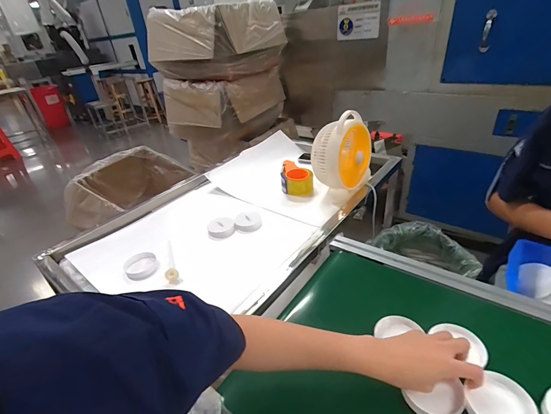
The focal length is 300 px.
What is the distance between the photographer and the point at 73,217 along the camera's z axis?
4.578 feet

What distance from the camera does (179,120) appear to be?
1.761 metres

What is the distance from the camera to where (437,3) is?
1314 millimetres

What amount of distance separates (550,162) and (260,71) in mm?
1408

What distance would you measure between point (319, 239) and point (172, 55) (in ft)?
4.657

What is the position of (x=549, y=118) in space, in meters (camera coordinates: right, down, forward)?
(0.599, -0.192, 0.658)

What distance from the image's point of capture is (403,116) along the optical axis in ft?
5.132

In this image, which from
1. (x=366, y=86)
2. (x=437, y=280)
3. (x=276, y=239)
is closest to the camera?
(x=437, y=280)

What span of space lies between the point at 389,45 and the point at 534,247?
118.5 centimetres

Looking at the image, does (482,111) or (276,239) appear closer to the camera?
(276,239)

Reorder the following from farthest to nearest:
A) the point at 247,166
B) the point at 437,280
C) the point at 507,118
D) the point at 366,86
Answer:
the point at 366,86
the point at 507,118
the point at 247,166
the point at 437,280

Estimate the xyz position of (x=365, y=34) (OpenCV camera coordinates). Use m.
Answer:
(0.471, -0.896, 1.570)

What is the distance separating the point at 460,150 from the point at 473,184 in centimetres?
20.8

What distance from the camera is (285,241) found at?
0.854 meters

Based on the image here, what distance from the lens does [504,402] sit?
15.48 inches

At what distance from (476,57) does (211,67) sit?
4.484 ft

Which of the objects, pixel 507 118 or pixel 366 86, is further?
pixel 366 86

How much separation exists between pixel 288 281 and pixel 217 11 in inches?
50.95

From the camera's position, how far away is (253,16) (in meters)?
1.508

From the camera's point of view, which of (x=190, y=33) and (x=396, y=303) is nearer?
(x=396, y=303)

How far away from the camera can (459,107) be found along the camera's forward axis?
4.755 ft

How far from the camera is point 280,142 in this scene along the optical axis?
125.6cm

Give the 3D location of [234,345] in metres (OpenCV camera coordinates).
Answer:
(-0.050, 0.168, 0.366)
